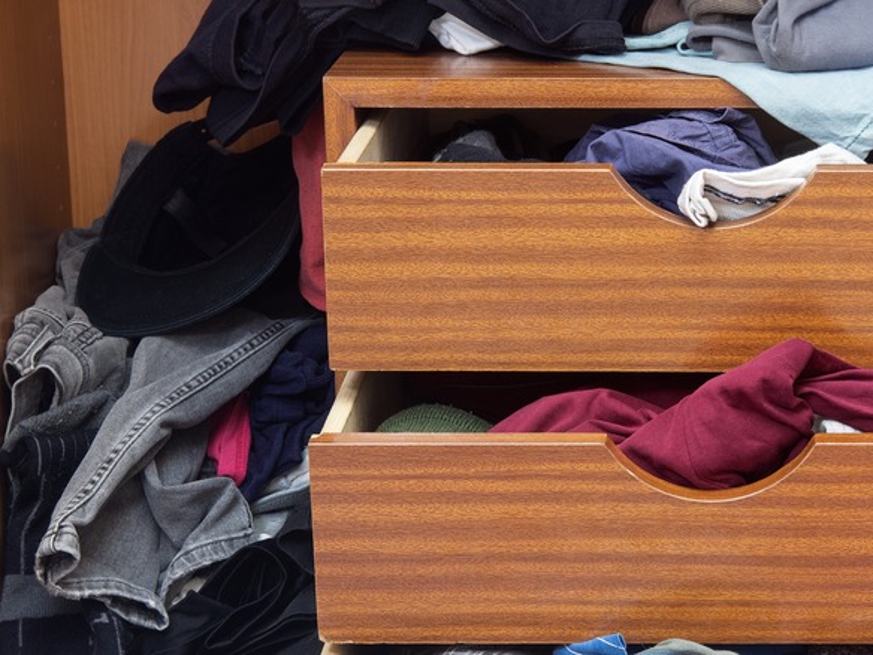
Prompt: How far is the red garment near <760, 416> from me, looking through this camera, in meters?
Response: 1.920 meters

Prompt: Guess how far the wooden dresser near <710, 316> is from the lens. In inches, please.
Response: 77.9 inches

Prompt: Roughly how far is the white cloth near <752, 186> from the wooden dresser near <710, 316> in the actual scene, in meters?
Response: 0.110 meters

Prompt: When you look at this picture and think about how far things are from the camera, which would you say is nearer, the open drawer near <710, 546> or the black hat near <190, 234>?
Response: the open drawer

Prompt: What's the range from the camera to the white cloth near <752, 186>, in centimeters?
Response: 197.2 centimeters

